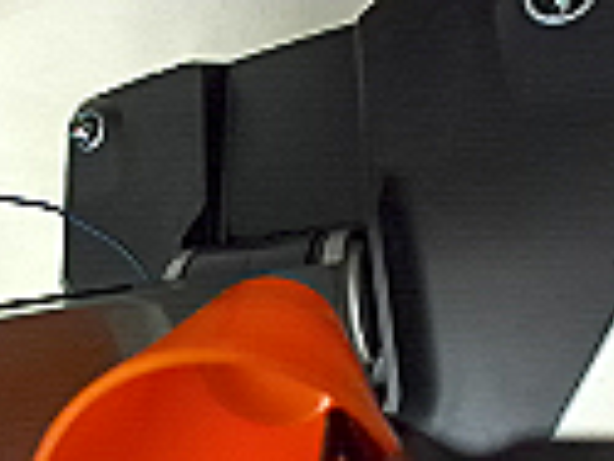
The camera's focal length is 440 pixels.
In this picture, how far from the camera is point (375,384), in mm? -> Roughly 359 millimeters.
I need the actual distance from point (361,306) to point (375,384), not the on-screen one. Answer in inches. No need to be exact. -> Roughly 3 inches.
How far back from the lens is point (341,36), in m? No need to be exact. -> Roughly 0.50 meters.
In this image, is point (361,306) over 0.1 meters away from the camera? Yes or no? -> Yes.
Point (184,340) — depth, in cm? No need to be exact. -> Roughly 11 centimeters.
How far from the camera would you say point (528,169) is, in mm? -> Roughly 375 millimeters.
